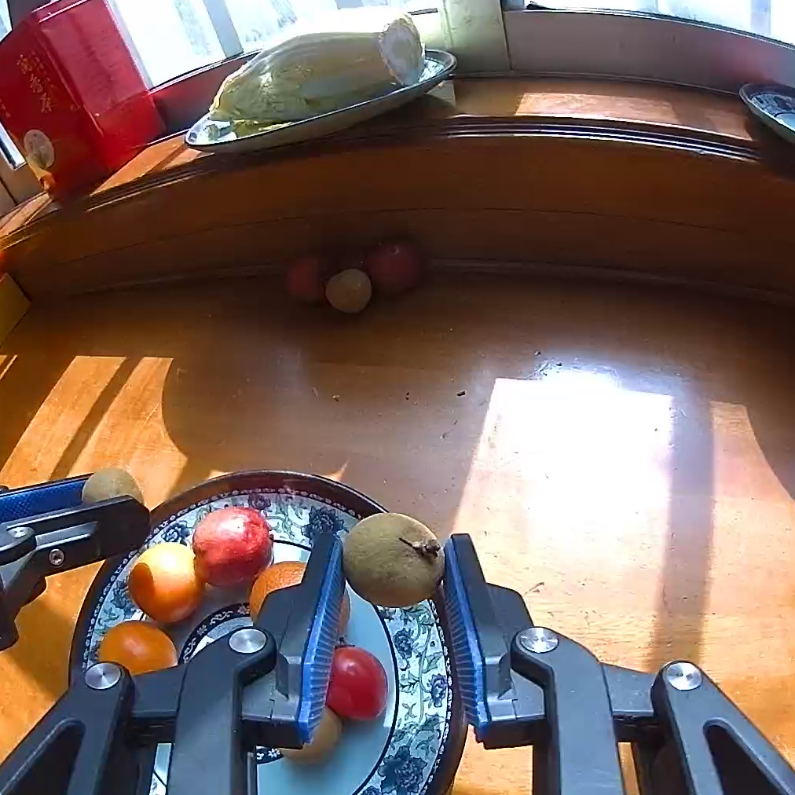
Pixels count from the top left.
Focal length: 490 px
Q1. If the two objects switched spots, which would shift left in the camera's view, the small brown fruit at pixel (393, 558) or the red fruit at pixel (231, 544)?
A1. The small brown fruit.

Q2. Which edge of the image, right or left, should be trimmed inward to remove the tomato at pixel (357, 679) while keeping the red fruit at pixel (231, 544)?
A2. Right.

